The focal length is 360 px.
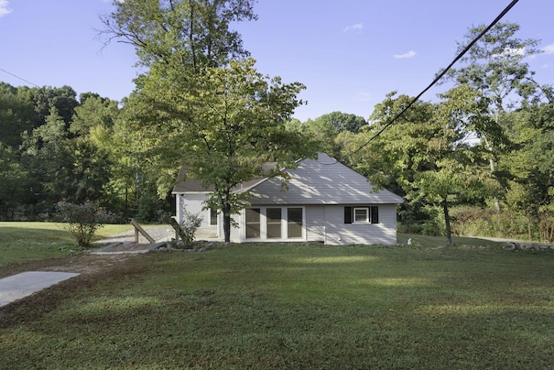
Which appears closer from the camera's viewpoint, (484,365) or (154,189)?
(484,365)

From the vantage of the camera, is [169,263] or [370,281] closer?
[370,281]

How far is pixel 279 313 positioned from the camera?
470 centimetres

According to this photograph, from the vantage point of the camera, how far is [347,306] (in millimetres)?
5044

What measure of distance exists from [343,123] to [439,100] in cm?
6057

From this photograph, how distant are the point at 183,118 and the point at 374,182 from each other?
25.7 feet

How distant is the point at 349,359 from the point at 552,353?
2.03 m

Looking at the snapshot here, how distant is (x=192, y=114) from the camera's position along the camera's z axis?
534 inches

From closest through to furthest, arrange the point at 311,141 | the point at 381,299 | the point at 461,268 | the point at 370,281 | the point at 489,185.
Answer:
the point at 381,299, the point at 370,281, the point at 461,268, the point at 489,185, the point at 311,141

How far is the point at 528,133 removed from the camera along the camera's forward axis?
24.3 metres

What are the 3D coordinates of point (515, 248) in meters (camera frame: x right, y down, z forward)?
(8.85, 2.36, 13.32)

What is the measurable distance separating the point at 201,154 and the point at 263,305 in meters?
8.84

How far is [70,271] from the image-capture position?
322 inches

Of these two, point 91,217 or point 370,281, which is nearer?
point 370,281

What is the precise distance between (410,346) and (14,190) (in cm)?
3564

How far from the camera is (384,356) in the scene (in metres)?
3.38

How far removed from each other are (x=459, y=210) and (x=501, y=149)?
13.2 m

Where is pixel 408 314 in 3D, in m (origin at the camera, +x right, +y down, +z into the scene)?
(1.72, 1.69, 4.69)

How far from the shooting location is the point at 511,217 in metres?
21.6

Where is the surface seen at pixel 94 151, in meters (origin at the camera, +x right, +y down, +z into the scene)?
(-16.11, -2.96, 31.76)

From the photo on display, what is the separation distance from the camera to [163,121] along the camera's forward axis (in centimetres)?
1415

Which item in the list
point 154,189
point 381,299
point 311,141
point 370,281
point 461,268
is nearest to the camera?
point 381,299

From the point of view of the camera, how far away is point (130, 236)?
707 inches
